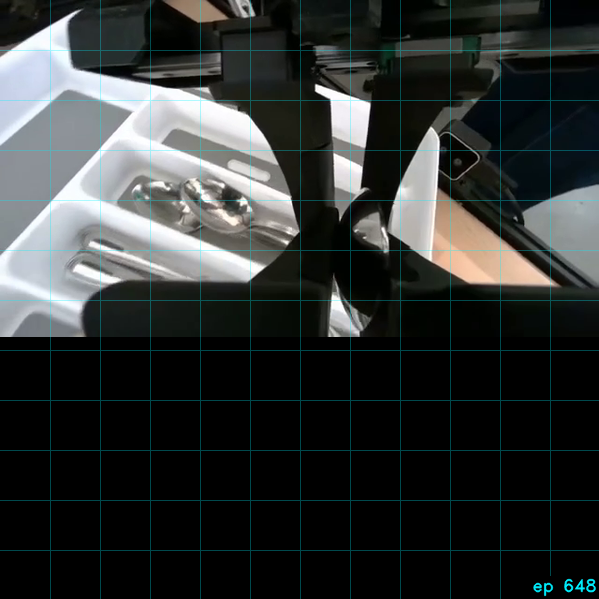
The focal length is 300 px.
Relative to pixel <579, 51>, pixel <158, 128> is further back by 193 millimetres.
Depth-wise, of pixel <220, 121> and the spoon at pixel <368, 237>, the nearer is the spoon at pixel <368, 237>.
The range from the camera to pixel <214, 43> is 97 millimetres.
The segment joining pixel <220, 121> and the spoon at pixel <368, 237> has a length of 240 millimetres.
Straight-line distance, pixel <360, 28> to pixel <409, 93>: 23 millimetres.
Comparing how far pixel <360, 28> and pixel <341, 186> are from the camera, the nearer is pixel <360, 28>.
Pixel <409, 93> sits 82 millimetres from the camera.
